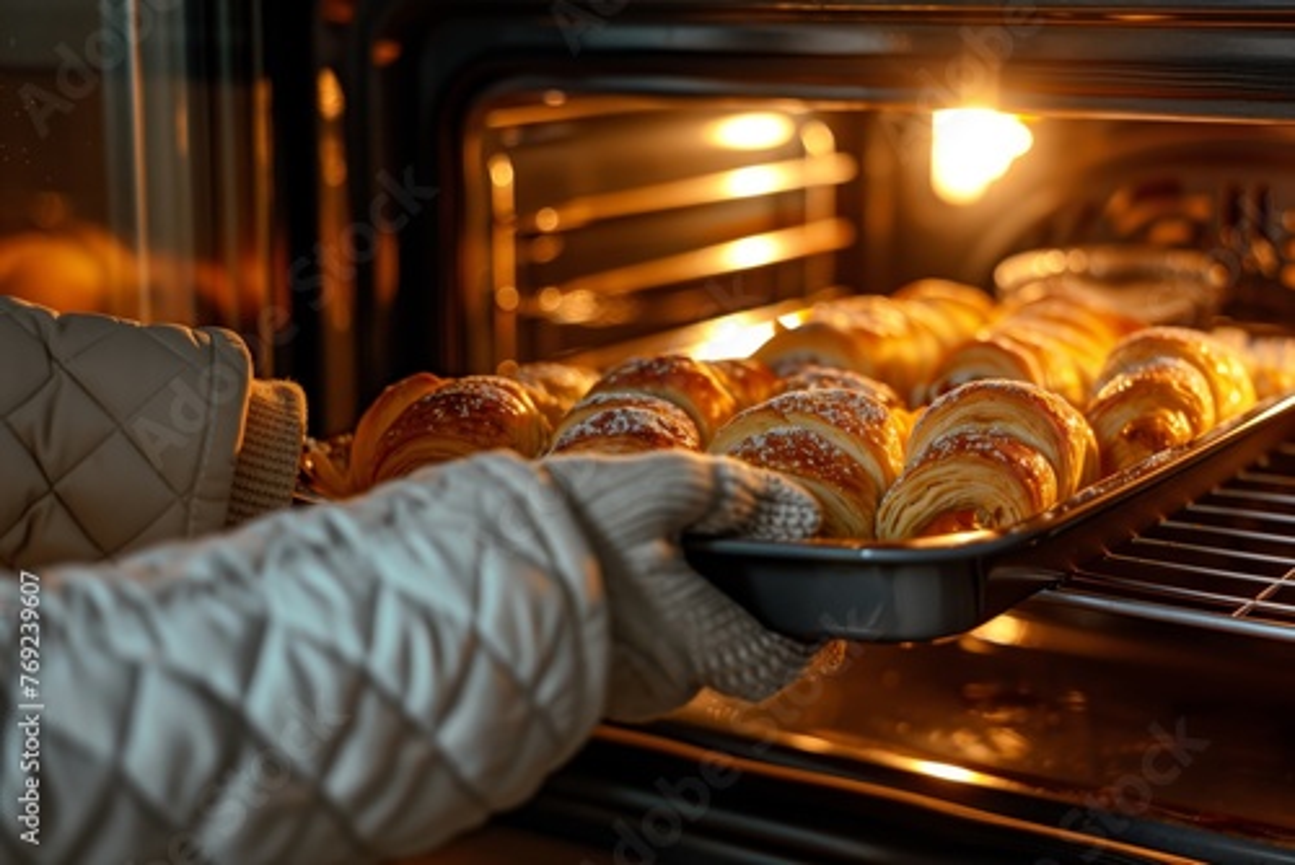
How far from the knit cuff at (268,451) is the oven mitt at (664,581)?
0.26 m
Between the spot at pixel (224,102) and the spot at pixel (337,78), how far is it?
0.08 m
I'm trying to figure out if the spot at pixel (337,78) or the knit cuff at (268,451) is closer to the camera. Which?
the knit cuff at (268,451)
